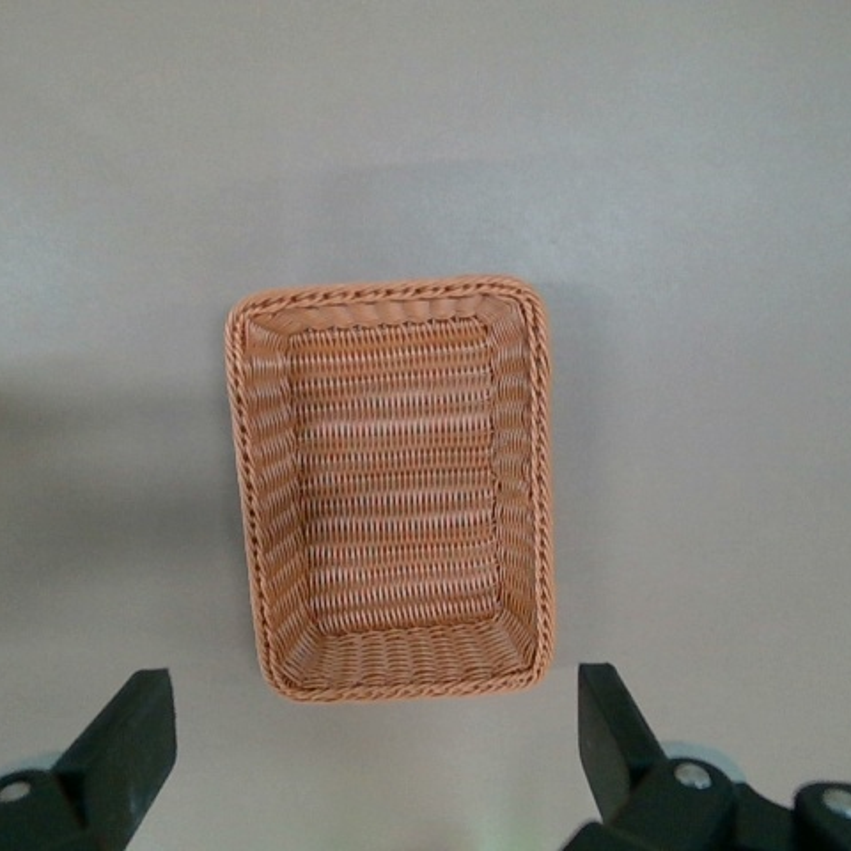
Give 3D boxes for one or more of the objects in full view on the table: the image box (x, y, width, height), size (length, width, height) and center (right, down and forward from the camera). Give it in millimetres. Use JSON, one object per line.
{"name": "brown wicker basket", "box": [225, 277, 328, 423], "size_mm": [339, 242, 62], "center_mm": [-24, 57, 566]}

